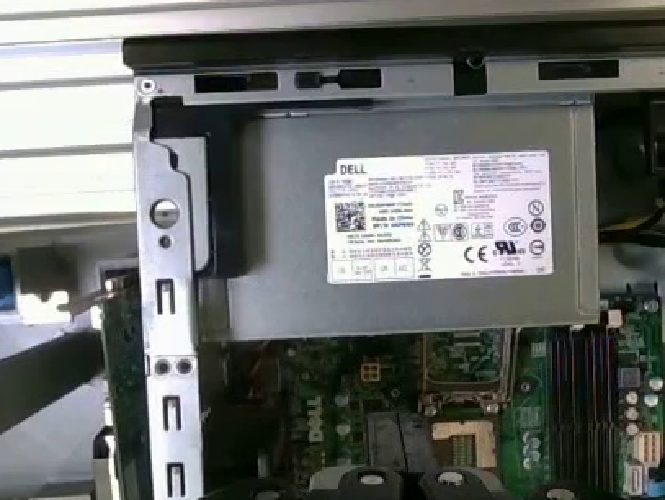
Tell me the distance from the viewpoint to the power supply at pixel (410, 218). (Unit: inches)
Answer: It's about 8.8 in away.
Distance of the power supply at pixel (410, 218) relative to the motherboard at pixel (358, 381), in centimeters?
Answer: 16.9 cm or so.
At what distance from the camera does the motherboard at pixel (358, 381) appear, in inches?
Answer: Close to 14.5 in.
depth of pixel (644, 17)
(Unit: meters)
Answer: Roughly 0.365 m from the viewpoint.
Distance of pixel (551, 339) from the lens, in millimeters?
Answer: 362 mm.
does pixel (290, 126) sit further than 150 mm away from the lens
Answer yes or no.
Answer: Yes
